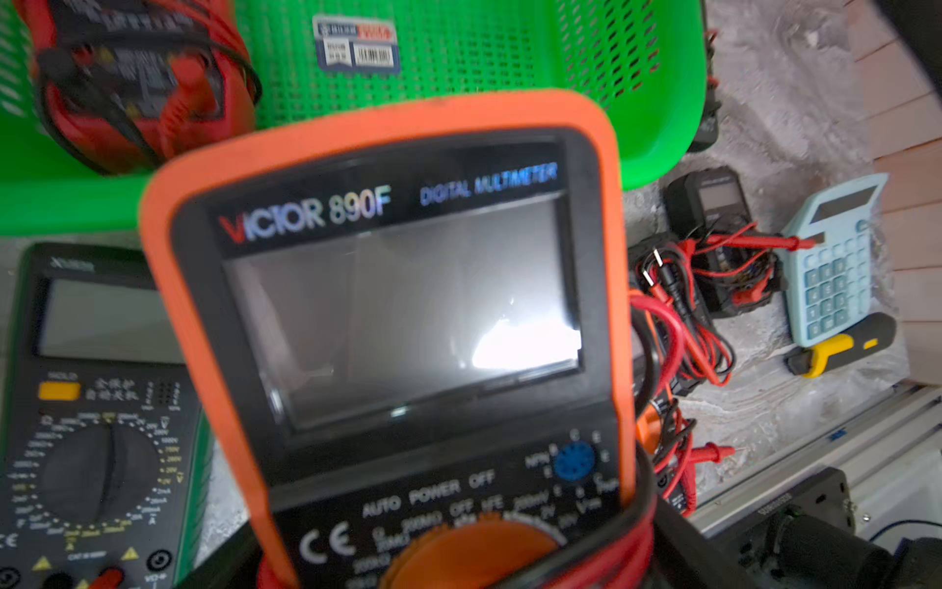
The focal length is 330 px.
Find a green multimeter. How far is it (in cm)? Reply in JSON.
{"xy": [106, 438], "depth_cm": 15.8}
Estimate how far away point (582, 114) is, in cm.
5.5
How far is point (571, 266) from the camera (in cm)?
5.8
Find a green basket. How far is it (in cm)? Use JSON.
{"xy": [616, 50], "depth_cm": 21.6}
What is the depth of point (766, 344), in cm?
33.0
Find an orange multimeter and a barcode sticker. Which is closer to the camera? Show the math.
Orange multimeter: at (387, 260), depth ~ 5.3 cm
Barcode sticker: at (358, 43), depth ~ 22.1 cm
Depths: 5.3 < 22.1
Closer: orange multimeter
